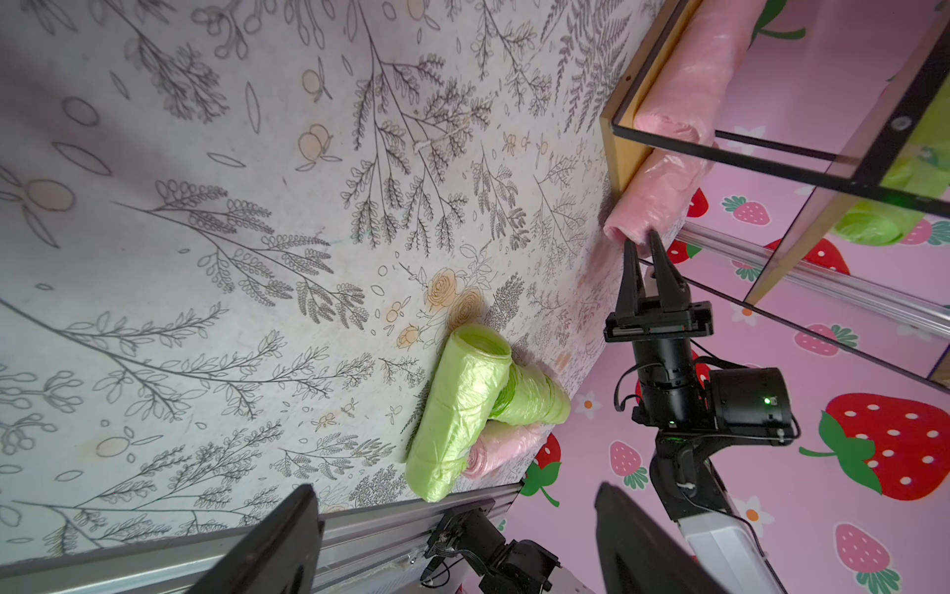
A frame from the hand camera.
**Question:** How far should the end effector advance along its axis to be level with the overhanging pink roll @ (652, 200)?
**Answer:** About 0.296 m.

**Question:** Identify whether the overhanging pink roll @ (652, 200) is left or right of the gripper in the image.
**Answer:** Confirmed: right.

